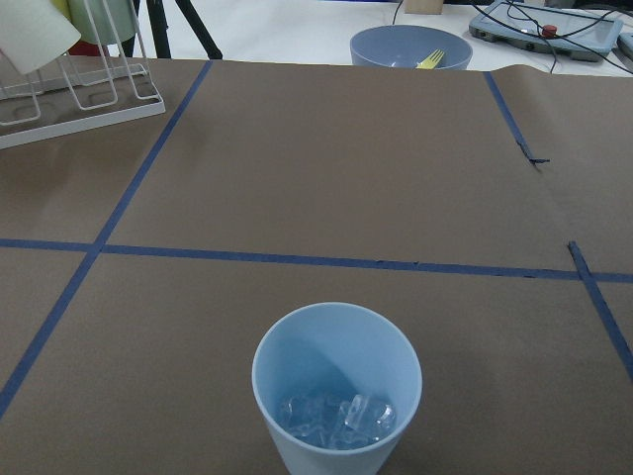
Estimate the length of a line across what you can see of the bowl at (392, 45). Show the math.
Actual span ~ 19.6 cm
Opposite edges: (350, 44), (471, 48)
Apparent span = sqrt((471 - 350)**2 + (48 - 44)**2) = 121 px
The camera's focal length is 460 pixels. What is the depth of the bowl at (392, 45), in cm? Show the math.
Distance from the camera = focal length * actual span / apparent span = 460 * 19.6 / 121 = 74.5 cm
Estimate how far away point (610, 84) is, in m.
0.629
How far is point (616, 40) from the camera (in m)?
0.993
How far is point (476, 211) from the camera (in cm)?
42.7
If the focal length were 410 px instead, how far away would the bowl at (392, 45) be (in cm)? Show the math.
Distance from the camera = focal length * actual span / apparent span = 410 * 19.6 / 121 = 66.4 cm
